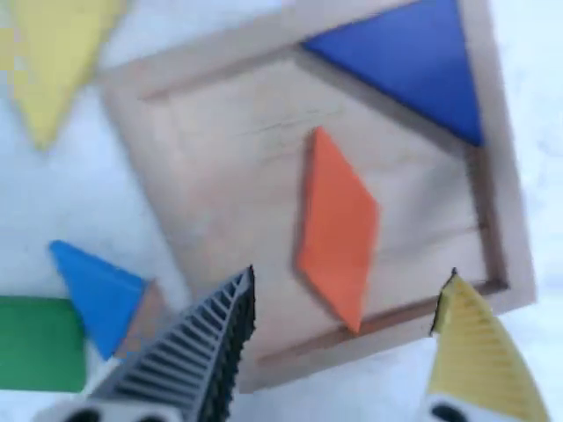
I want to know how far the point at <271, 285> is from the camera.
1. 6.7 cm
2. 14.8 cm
2
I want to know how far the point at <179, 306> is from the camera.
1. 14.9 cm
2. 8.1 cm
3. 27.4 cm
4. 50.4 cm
1
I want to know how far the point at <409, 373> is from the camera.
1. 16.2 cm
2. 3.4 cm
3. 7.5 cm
1
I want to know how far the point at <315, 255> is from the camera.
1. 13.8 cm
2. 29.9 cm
1
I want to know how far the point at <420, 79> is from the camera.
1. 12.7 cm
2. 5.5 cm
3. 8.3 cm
1
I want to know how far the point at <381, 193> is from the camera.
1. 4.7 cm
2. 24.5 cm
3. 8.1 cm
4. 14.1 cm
4
